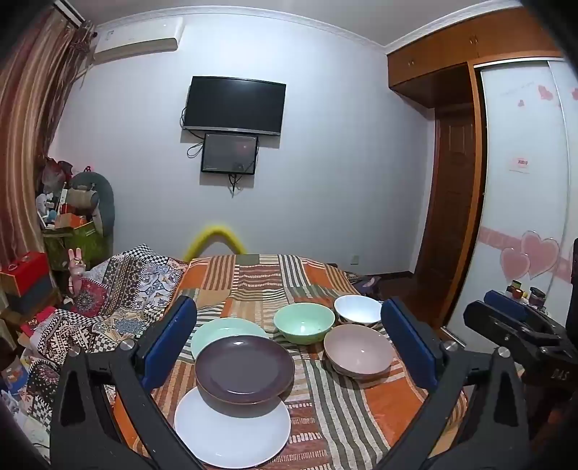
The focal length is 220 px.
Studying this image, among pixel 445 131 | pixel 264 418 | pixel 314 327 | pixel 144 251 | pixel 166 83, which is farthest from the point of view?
pixel 445 131

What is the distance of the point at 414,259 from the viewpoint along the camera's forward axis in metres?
2.276

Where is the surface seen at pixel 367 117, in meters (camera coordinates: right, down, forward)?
(0.703, -1.056, 1.736)

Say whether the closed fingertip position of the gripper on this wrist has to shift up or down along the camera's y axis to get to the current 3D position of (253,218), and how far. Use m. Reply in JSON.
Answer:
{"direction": "up", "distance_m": 0.157}

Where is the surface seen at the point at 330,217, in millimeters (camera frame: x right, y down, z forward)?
(350, -139, 1877)

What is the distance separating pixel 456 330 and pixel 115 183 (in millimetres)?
2715

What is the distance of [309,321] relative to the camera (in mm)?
531

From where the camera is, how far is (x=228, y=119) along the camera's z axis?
1382 millimetres

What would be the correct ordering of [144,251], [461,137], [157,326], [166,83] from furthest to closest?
[461,137], [166,83], [144,251], [157,326]

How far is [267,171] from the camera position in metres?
1.632

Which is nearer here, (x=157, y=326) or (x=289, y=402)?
(x=157, y=326)

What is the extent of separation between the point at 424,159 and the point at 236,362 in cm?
253.9

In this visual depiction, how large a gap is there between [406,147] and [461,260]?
1.336 metres

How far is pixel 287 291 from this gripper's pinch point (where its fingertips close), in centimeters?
65.2

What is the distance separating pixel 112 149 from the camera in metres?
1.219

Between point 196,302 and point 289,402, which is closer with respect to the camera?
point 289,402

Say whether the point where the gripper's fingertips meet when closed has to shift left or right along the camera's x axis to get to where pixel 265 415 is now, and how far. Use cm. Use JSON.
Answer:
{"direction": "left", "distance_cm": 4.1}

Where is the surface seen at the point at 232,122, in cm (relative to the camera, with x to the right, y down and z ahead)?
(-40.7, -78.9, 139.5)

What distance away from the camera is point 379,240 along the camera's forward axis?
82.69 inches

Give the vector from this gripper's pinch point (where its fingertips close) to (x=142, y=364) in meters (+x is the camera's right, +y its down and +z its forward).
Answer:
(-0.055, 0.014, -0.072)

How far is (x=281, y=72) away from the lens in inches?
56.66

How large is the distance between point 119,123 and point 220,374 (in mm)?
1841

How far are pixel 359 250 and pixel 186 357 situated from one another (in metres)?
1.900

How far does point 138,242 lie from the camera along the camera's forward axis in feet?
4.812

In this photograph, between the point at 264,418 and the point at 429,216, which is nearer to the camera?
the point at 264,418

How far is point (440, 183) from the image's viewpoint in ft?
6.247

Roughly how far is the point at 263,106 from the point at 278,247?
1.113 meters
